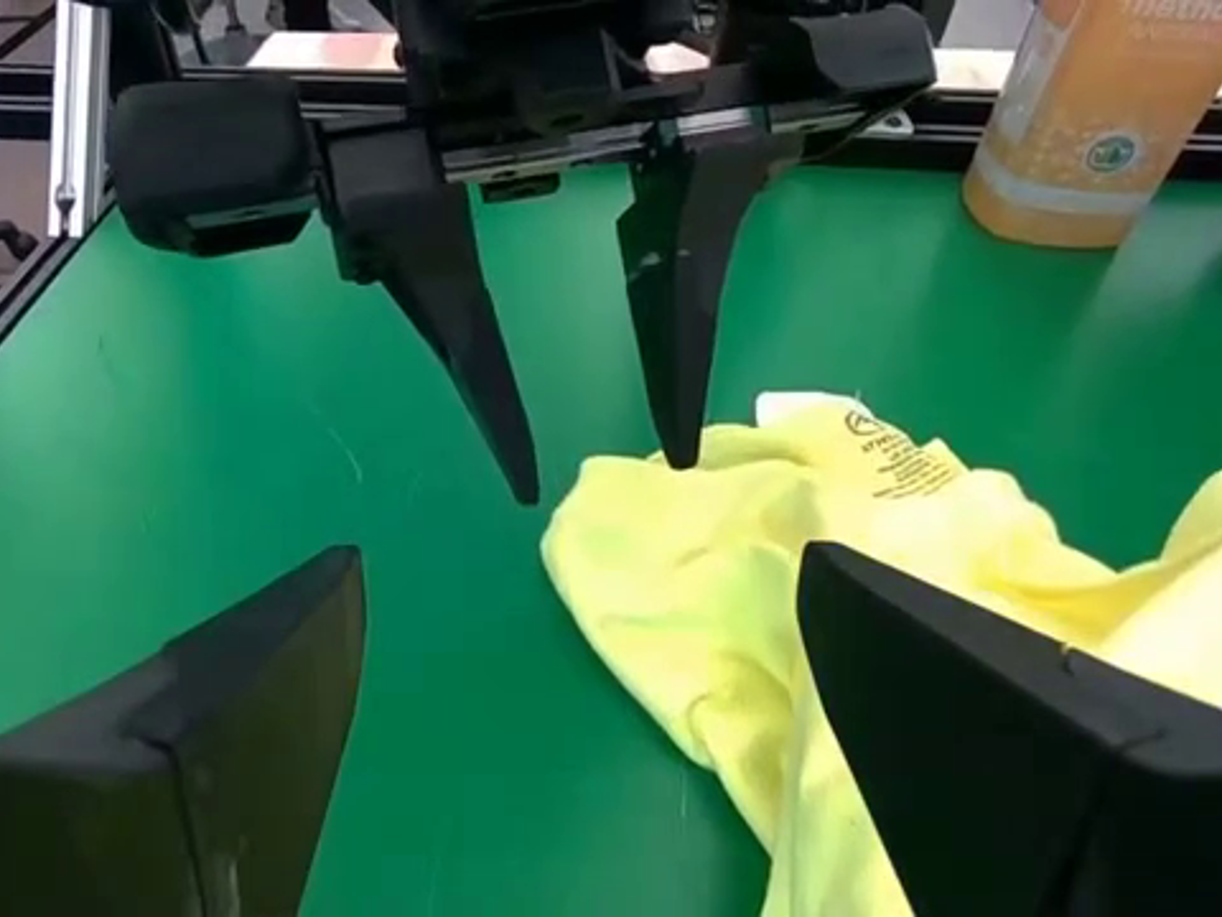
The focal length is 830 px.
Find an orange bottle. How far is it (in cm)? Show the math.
Pixel: (1123, 62)
Edge pixels: (1021, 47), (1181, 146)
Apparent span = √((1181 - 1021)² + (146 - 47)²) = 188 px
True span ≈ 8.3 cm
Depth = focal length × true span / apparent span = 830 × 8.3 / 188 = 36.6 cm
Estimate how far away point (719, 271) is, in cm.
19.5
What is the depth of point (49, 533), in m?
0.29
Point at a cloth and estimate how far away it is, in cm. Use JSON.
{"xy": [670, 543], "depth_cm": 25.3}
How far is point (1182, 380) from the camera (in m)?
0.34
